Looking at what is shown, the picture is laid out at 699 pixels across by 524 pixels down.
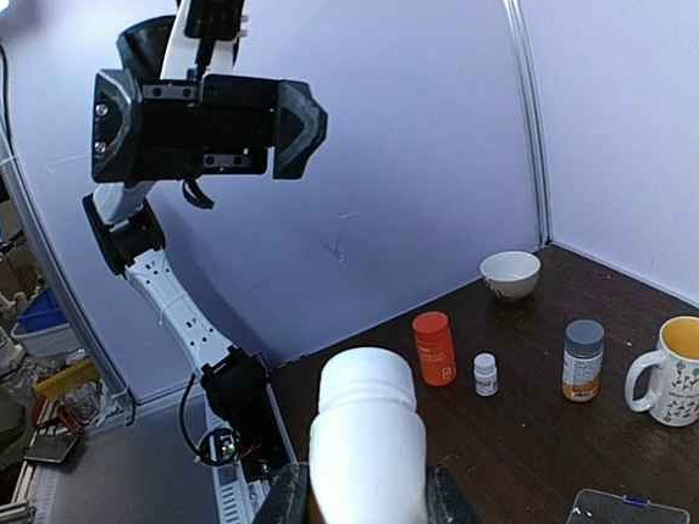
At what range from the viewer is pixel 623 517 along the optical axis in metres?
0.314

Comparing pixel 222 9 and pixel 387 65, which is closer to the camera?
pixel 222 9

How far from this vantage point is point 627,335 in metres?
0.563

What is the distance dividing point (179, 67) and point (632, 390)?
1.819 ft

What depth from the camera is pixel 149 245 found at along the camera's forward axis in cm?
55.1

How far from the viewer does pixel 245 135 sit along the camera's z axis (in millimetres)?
263

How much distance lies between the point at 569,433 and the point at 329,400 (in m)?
0.491

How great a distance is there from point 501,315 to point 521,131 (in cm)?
43.6

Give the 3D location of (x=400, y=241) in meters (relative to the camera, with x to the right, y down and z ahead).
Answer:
(0.103, -0.041, 0.829)

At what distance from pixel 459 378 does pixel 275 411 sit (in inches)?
11.85

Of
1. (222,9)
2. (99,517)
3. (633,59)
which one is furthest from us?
(633,59)

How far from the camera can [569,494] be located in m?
0.373

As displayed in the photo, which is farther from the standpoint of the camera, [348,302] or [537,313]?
[348,302]

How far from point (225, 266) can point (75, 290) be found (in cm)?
28.8

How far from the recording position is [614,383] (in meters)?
0.491

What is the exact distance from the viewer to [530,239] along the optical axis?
3.127 ft

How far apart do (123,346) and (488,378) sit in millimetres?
638

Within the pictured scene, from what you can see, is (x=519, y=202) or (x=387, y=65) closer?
(x=387, y=65)

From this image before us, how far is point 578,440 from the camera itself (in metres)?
0.432

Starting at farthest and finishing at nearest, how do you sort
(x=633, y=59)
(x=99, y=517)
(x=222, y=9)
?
(x=633, y=59), (x=99, y=517), (x=222, y=9)

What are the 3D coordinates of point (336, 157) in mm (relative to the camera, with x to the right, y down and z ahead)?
(-25, -188, 734)

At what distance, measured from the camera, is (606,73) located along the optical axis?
0.614m

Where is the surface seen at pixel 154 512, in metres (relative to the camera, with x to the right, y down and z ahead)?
(-0.288, 0.363, 0.481)
